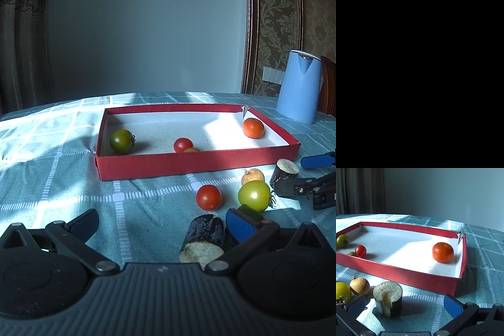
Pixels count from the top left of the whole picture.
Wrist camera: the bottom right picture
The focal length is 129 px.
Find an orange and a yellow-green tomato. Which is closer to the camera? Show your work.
Orange: pixel (443, 252), depth ≈ 23.4 cm
Yellow-green tomato: pixel (339, 292), depth ≈ 14.9 cm
Compare the depths: 14.9 < 23.4
Answer: yellow-green tomato
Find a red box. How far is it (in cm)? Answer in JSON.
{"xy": [399, 271], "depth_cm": 18.3}
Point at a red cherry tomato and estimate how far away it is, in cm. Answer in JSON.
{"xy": [361, 251], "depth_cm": 25.3}
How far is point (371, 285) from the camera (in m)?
0.202
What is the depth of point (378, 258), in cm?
26.2
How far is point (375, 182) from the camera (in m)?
1.111
